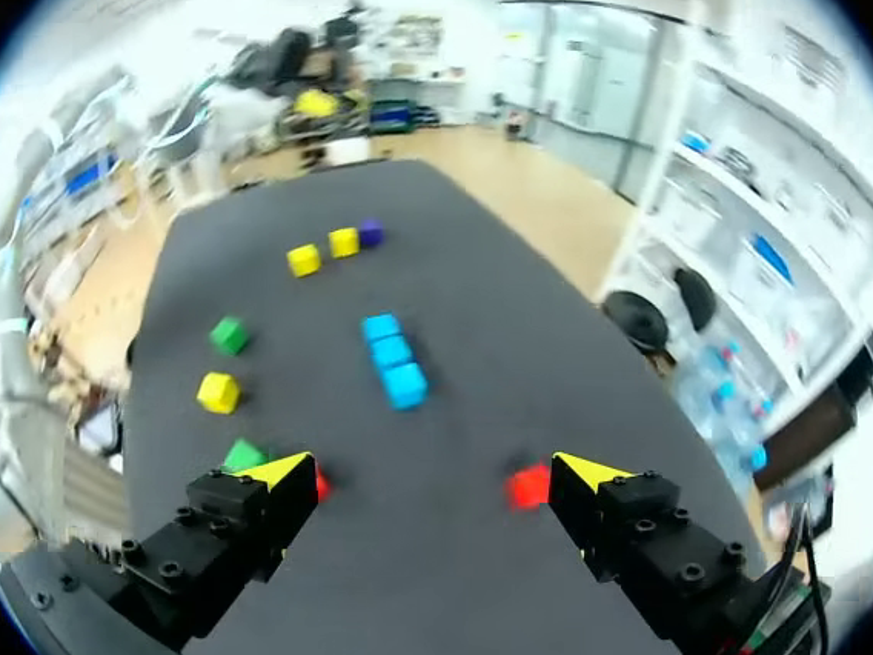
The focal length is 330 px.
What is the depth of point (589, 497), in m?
0.075
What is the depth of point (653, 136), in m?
2.090
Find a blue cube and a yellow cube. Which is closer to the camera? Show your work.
Blue cube: pixel (406, 385), depth ~ 31.0 cm
Yellow cube: pixel (217, 394), depth ~ 26.9 cm
Depths: 26.9 < 31.0
Closer: yellow cube
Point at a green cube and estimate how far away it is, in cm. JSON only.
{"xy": [228, 335], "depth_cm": 31.9}
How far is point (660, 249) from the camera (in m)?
1.334
